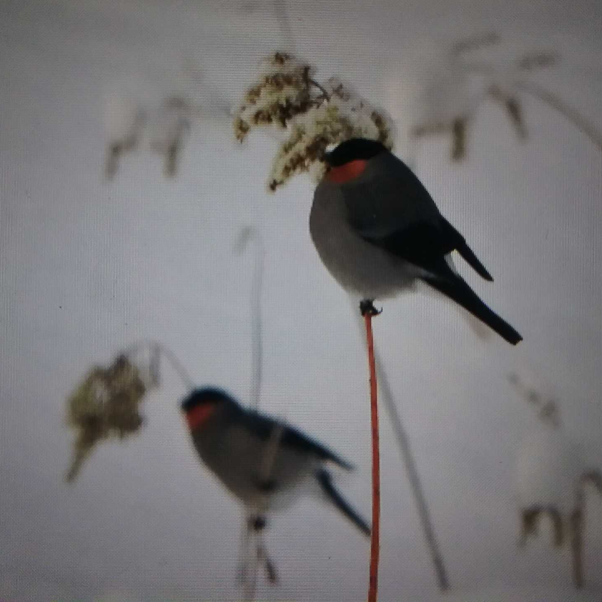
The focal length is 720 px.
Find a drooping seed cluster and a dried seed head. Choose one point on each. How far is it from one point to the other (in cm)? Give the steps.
Drooping seed cluster: at (305, 116), depth: about 41.7 cm
Dried seed head: at (105, 408), depth: about 42.5 cm
Gap in the image plane: about 20.8 cm
Depth gap = 42.5 - 41.7 = 0.8 cm
Total distance = sqrt(gap in the image plane^2 + depth gap^2) = sqrt(20.8^2 + 0.8^2) = 20.8 cm
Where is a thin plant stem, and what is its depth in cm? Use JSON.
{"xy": [410, 473], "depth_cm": 41.4}
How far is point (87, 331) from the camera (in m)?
0.43
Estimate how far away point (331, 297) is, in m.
0.42
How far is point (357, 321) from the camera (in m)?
0.42
